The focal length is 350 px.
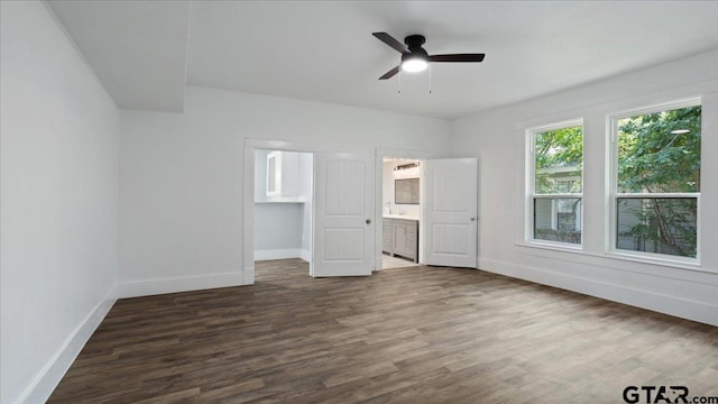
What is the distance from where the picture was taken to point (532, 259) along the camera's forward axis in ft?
17.1

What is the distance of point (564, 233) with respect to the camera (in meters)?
4.96

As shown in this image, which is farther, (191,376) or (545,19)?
(545,19)

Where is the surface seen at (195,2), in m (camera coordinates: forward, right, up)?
(2.67, -1.25, 1.53)

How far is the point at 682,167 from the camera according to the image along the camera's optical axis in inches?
149

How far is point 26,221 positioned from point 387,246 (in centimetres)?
636

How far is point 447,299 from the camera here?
4.25 m

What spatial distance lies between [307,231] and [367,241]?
1530mm

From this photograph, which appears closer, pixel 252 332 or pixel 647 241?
pixel 252 332

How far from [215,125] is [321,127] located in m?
1.55

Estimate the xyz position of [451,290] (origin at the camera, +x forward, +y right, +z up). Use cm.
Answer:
(468, 125, -119)

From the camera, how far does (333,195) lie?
18.1ft

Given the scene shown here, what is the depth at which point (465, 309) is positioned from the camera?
152 inches

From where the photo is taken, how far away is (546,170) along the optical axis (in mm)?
5191

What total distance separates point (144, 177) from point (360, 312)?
3.18 m

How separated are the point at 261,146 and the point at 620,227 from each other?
15.9 feet

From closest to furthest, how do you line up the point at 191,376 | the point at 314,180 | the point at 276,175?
the point at 191,376, the point at 314,180, the point at 276,175

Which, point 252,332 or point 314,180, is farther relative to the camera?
point 314,180

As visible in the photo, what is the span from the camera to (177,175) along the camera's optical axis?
4.55 meters

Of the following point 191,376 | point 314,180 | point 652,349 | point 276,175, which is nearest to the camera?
point 191,376

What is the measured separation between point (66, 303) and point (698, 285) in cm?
574

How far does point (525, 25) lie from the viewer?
302 cm

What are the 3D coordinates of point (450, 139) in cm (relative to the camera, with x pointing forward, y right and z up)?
(668, 176, 120)
